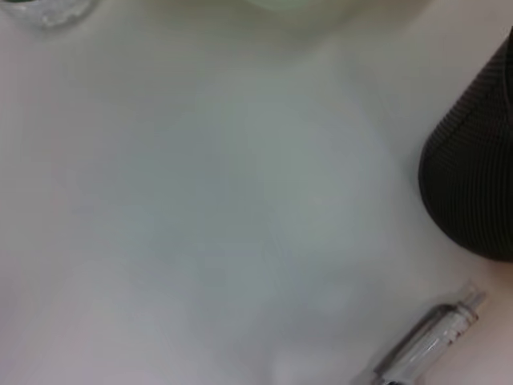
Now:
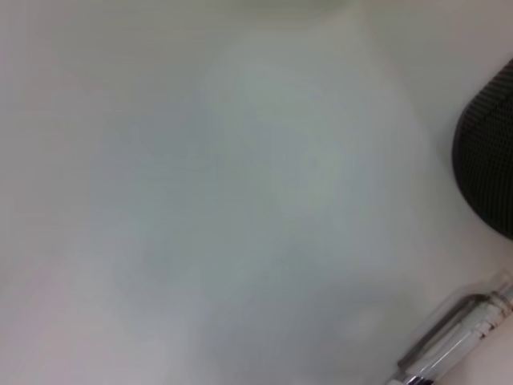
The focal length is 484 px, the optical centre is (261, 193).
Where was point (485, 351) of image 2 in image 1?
[453, 356]
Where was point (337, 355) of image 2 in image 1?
[319, 364]
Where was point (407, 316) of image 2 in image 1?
[381, 326]
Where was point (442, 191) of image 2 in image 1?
[410, 210]
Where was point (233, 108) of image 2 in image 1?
[219, 142]
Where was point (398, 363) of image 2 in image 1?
[374, 370]
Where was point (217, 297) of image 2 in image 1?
[208, 315]
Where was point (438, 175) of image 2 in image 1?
[406, 196]
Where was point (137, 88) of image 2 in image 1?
[132, 127]
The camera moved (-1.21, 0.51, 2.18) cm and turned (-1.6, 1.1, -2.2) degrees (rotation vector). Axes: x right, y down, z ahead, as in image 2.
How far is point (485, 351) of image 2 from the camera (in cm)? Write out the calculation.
Match in image 1: (453, 356)
Lens distortion: small
With the camera's turn undone = (453, 356) rotated by (1.6, -1.1, 2.2) degrees = (435, 347)
Parallax in x = 435 - 485 = -50 px
Pixels from centre = 435 - 261 = 174 px
Depth = (focal length * move right - pixels from centre * move ahead) / parallax = (484 * (-1.21) - 174 * 2.18) / (-50) = (-585.64 - 379.32) / (-50) = -964.96 / (-50) = 19.3 cm
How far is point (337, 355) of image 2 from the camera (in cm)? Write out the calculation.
Match in image 1: (319, 364)
Lens distortion: small
With the camera's turn undone = (319, 364) rotated by (1.6, -1.1, 2.2) degrees = (303, 351)
Parallax in x = 303 - 337 = -34 px
Pixels from centre = 303 - 261 = 42 px
Depth = (focal length * move right - pixels from centre * move ahead) / parallax = (484 * (-1.21) - 42 * 2.18) / (-34) = (-585.64 - 91.56) / (-34) = -677.2 / (-34) = 19.9 cm
